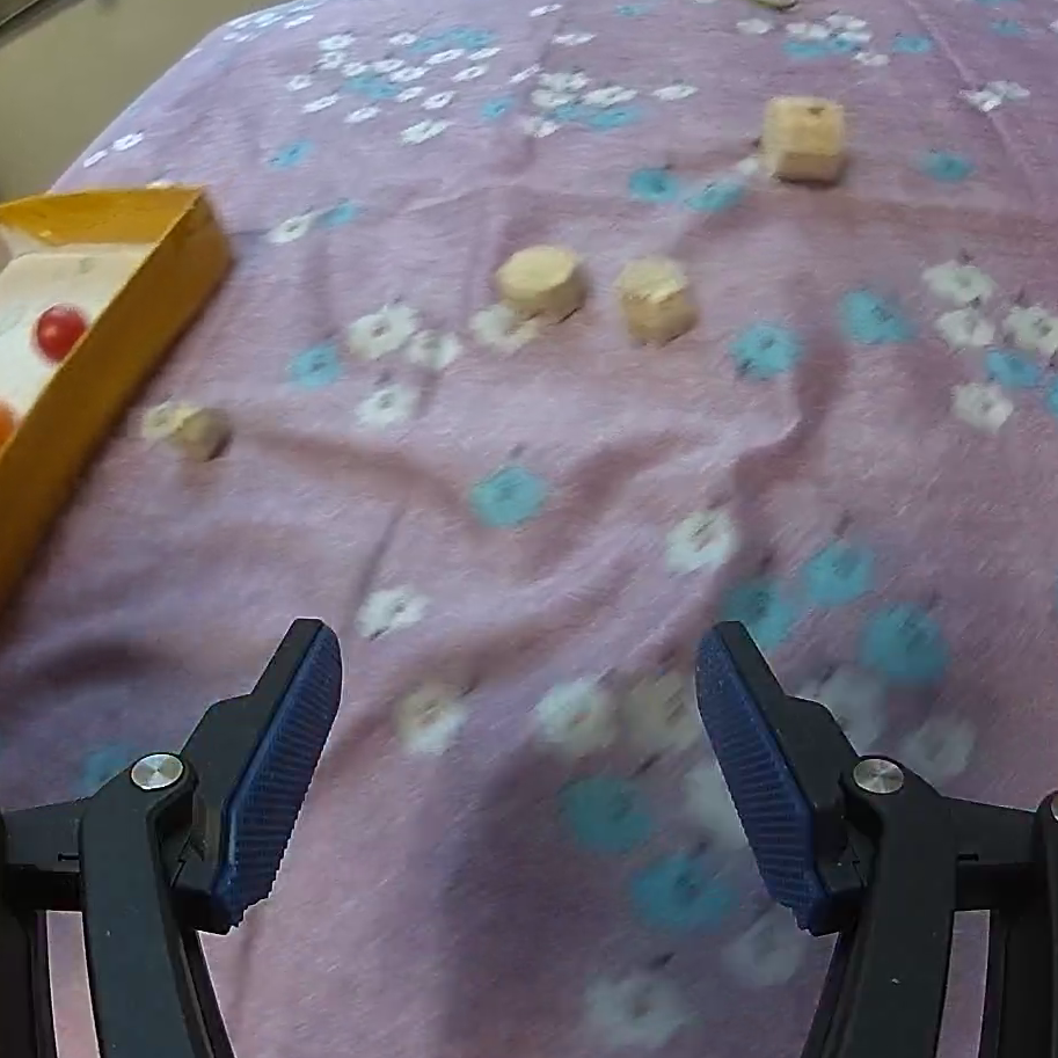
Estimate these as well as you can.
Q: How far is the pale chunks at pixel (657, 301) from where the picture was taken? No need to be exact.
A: around 22 centimetres
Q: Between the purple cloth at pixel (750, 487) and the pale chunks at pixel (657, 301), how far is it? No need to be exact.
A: around 7 centimetres
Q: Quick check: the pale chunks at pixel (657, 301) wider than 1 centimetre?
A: yes
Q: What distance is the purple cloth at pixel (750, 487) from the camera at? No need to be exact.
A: around 19 centimetres
